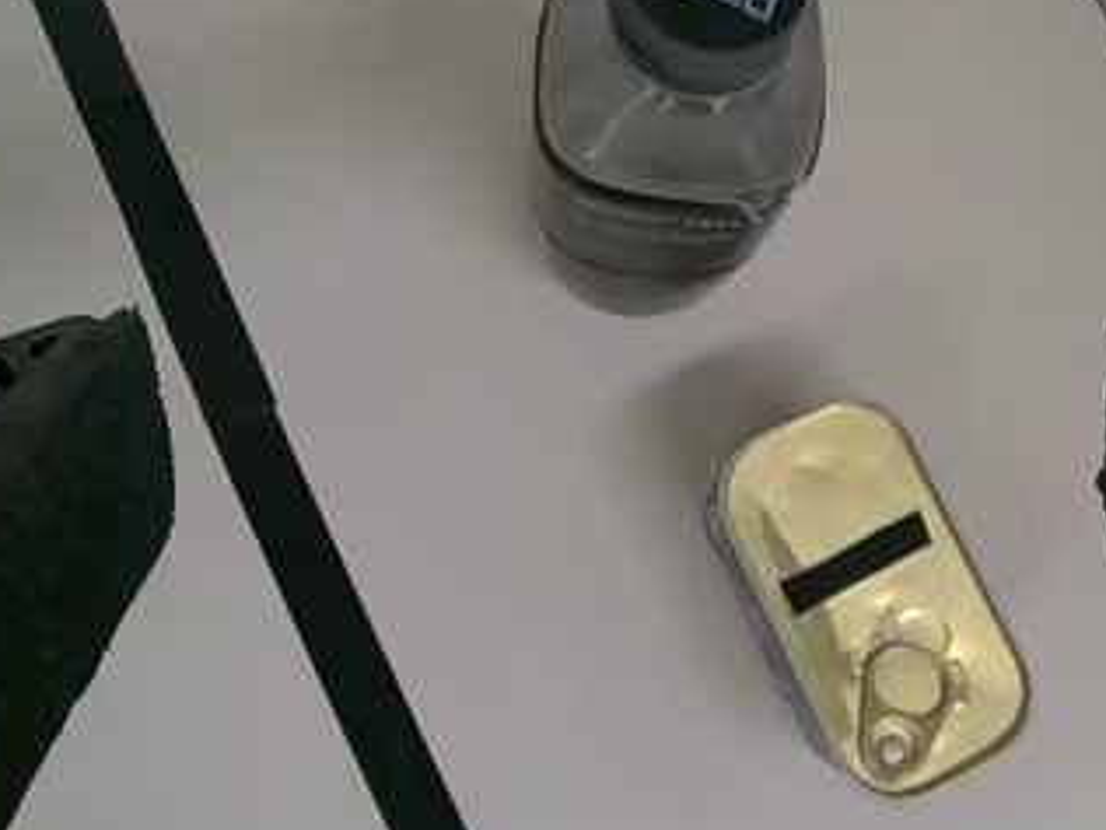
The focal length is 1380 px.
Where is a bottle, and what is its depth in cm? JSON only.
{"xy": [677, 57], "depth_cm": 27.1}
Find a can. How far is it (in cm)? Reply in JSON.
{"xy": [880, 628], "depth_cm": 36.0}
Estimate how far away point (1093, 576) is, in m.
0.420
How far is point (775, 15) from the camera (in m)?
0.273
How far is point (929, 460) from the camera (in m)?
0.422
